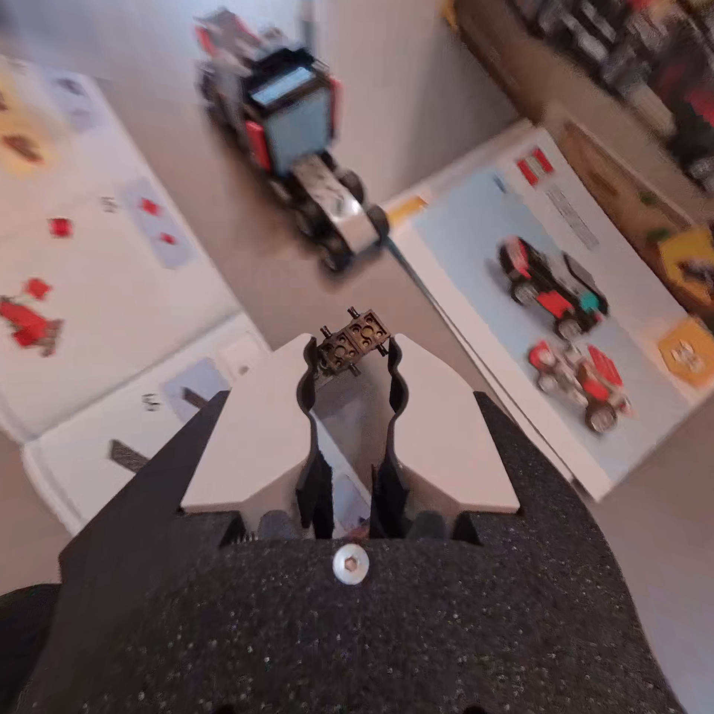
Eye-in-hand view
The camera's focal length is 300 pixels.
Prompt: I'd like the distance from the camera to the spot at pixel (373, 134). Answer in a sentence.
Response: The spot at pixel (373, 134) is at a depth of 18.6 cm.

Prompt: Need the farther of the spot at pixel (634, 531) and the spot at pixel (482, 436) from the camera. Answer in a sentence.
Response: Depth comparison of the spot at pixel (634, 531) and the spot at pixel (482, 436): the farther is the spot at pixel (634, 531).

Prompt: Depth estimate for the spot at pixel (219, 68), please. Answer in a sentence.
Response: The camera's distance to the spot at pixel (219, 68) comes out to 11.6 cm.

